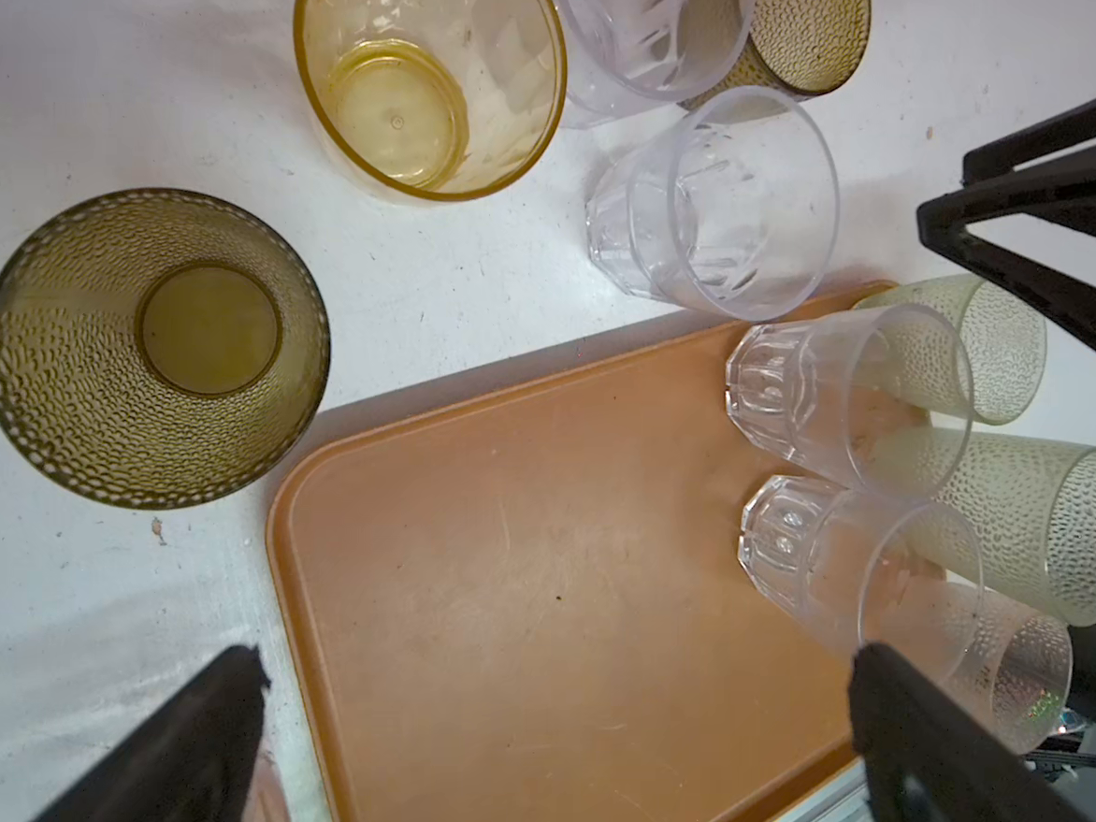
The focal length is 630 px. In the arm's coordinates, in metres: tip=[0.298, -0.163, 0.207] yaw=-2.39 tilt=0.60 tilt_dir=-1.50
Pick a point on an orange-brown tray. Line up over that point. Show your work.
Orange-brown tray: at (572, 711)
Where the gripper would land: (370, 451)
Gap right in the image ≈ 0.097 m
Gap up in the image ≈ -0.130 m
Image right, in the arm's axes = (cos(yaw), sin(yaw)) = (cos(-2.39), sin(-2.39)) = (-0.731, -0.683)
Image up, in the arm's axes = (-sin(yaw), cos(yaw)) = (0.683, -0.731)
Move = gap right * image right + gap up * image up = 0.097 * (-0.731, -0.683) + (-0.130) * (0.683, -0.731) = (-0.160, 0.029) m
Goal = tip + move = (0.298, -0.163) + (-0.160, 0.029) = (0.138, -0.134) m
Distance to move = sqrt((-0.160)^2 + 0.029^2) = 0.163 m
Lined up before moving (within 0.02 m)? 0.163 >= 0.02, so no
